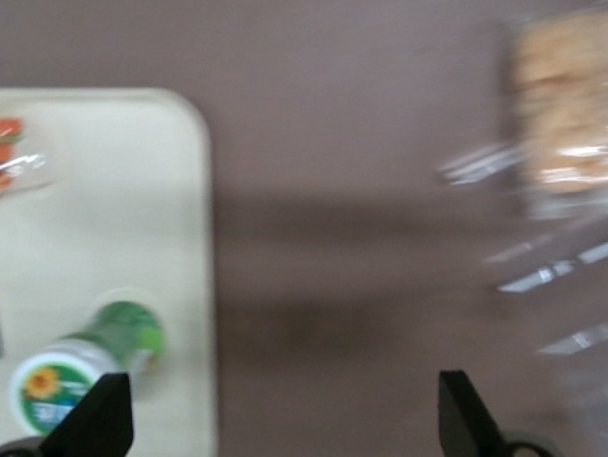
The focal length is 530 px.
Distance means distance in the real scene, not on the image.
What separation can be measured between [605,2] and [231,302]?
0.962 ft

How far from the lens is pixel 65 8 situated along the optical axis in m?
0.325

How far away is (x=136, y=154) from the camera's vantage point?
1.102 ft

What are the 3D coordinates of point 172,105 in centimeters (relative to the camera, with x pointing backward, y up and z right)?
(-32.7, 7.7, -8.2)

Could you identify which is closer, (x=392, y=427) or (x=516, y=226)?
(x=516, y=226)

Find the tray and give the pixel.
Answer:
[86,196]

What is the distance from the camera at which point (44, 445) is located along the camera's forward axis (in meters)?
0.111

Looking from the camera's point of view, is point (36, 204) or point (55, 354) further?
point (36, 204)

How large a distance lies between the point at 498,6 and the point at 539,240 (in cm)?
14.4

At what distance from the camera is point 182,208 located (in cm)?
34.0

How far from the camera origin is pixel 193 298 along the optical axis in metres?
0.351

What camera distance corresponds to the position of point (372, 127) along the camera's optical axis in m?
0.319

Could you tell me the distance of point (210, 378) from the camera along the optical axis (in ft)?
1.181

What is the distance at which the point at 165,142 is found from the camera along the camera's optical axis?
0.332 m

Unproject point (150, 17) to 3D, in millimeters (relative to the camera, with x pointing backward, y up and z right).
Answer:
(-320, 131, -95)

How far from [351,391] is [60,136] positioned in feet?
0.830

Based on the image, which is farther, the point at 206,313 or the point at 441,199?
the point at 206,313
